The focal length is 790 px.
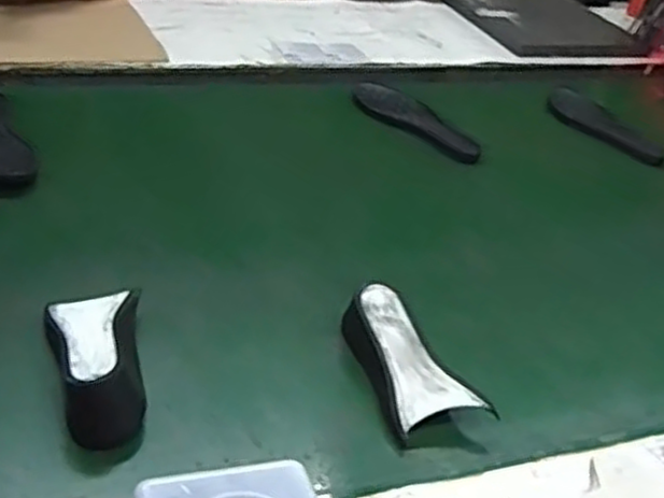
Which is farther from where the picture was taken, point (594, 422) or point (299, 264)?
point (299, 264)

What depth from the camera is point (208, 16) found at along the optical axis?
1.369 metres

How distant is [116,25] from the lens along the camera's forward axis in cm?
122.8

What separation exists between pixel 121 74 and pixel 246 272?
49.9 centimetres

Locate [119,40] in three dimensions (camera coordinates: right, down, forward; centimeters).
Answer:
(-32.7, -31.7, 118.9)

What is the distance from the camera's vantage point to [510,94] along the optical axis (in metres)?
1.339

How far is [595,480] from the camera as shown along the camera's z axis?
24.22 inches

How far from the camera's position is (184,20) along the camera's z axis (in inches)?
52.50

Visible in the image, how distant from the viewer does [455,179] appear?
1.075 meters

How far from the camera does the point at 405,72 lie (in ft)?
4.335

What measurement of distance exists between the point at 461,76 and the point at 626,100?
0.335 metres

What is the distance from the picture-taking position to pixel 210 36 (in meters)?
1.291

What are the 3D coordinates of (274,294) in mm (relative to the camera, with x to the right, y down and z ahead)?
(-58, 44, 756)

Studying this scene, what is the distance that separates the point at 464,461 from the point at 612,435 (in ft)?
0.492

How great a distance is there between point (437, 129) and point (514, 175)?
131 millimetres

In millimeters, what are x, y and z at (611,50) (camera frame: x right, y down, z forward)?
(510, -367, 1547)

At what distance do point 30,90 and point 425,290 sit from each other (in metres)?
0.604

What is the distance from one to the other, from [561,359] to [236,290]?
32.0 cm

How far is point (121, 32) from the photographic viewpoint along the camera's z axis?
3.964 feet

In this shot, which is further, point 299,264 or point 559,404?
point 299,264
